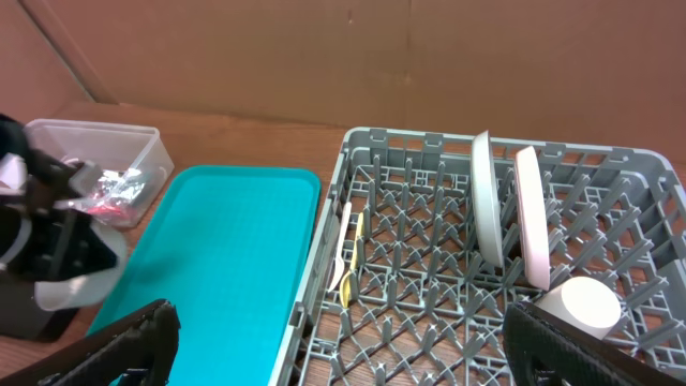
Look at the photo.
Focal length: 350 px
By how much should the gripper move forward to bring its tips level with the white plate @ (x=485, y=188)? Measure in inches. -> 11.3 in ahead.
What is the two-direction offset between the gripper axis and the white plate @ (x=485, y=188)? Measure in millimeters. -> The gripper should go 162 mm to the right and 87 mm down.
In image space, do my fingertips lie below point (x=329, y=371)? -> No.
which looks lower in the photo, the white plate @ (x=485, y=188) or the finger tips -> The finger tips are lower in the photo.
